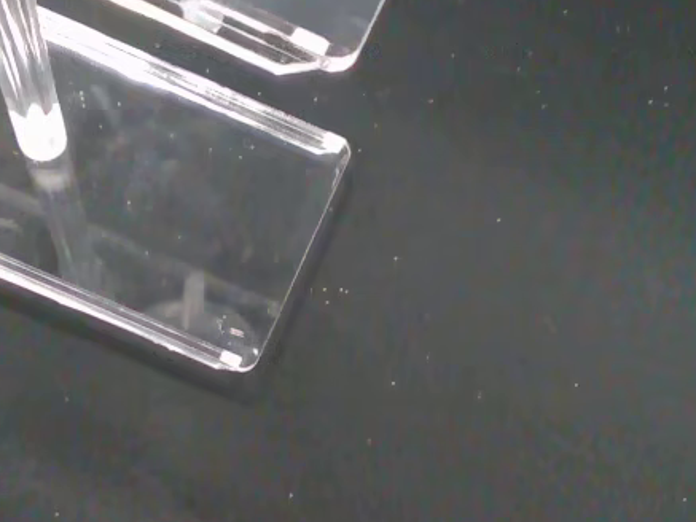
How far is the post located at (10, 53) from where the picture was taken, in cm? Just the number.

27.8

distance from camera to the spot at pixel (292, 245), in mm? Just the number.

337

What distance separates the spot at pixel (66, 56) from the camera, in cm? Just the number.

35.0

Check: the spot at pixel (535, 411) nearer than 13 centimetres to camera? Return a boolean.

false

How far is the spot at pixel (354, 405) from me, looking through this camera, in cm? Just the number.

32.2

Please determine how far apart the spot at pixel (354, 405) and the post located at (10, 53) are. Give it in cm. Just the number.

15.2

